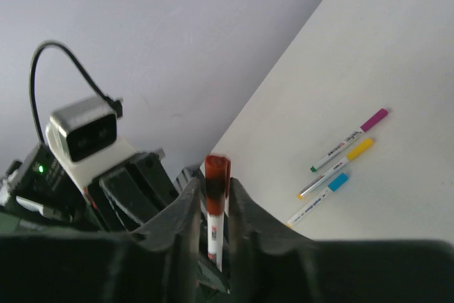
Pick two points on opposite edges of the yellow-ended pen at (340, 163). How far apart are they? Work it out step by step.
True size ≈ 14.1 cm
Edge pixels: (298, 198), (371, 139)
Size in pixels = sqrt((371 - 298)^2 + (198 - 139)^2) = 94 px
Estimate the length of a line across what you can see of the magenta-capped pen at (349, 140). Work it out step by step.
True size ≈ 14.1 cm
Edge pixels: (312, 171), (386, 110)
Size in pixels = sqrt((386 - 312)^2 + (171 - 110)^2) = 96 px
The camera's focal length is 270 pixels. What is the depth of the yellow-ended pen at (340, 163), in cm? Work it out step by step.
Depth = focal length * true size / size in pixels = 270 * 14.1 / 94 = 40.5 cm
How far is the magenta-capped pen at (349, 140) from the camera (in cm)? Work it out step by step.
Depth = focal length * true size / size in pixels = 270 * 14.1 / 96 = 39.7 cm
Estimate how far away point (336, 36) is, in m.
0.568
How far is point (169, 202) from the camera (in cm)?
22.5
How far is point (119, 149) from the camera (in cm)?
23.9
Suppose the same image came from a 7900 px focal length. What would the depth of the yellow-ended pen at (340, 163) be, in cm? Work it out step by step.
Depth = focal length * true size / size in pixels = 7900 * 14.1 / 94 = 1185.0 cm
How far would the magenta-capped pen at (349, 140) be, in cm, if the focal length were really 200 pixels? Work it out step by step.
Depth = focal length * true size / size in pixels = 200 * 14.1 / 96 = 29.4 cm
